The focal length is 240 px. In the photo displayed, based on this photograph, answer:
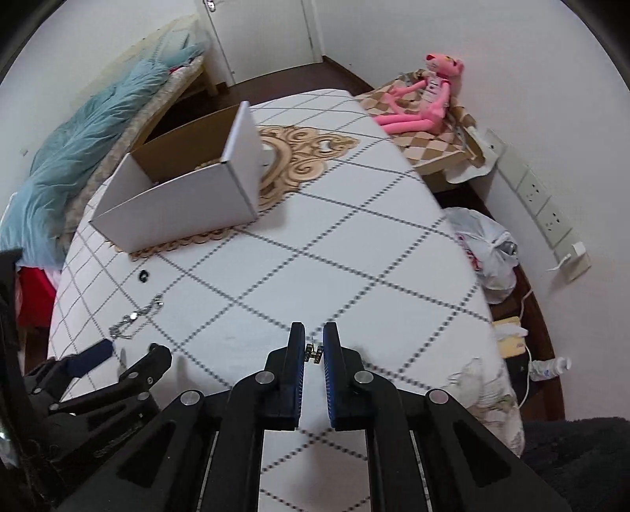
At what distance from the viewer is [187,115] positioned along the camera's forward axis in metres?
1.551

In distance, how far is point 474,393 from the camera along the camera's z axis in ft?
0.378

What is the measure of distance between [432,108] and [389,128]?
0.150 m

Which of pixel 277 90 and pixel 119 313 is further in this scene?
pixel 277 90

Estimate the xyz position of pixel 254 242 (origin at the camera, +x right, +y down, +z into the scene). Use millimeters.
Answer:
(-49, -21, 199)

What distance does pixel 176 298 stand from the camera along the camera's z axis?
0.611ft

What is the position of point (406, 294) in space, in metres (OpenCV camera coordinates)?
(0.063, 0.019, 0.157)

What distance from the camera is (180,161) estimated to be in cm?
25.5

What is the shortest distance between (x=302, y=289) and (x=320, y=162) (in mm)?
140

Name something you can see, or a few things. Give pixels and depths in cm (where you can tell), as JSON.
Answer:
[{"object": "plastic bag", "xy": [484, 248], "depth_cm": 43.2}, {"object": "chain", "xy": [136, 315]}, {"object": "white checked tablecloth", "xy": [354, 256], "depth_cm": 17.8}, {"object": "open box", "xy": [177, 197], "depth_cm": 17.0}, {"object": "blue blanket", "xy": [79, 150]}, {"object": "small gold earring", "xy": [315, 353]}]

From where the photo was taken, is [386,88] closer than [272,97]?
Yes

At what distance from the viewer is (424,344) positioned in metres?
0.139

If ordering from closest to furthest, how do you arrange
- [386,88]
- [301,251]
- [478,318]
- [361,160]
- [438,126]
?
[478,318] < [301,251] < [361,160] < [438,126] < [386,88]

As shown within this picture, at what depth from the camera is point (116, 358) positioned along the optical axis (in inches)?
6.58

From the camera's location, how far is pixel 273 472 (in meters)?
0.113

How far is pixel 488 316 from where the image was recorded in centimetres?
13.7

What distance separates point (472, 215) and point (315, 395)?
59.9 centimetres

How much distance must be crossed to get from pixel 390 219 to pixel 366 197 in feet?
0.103
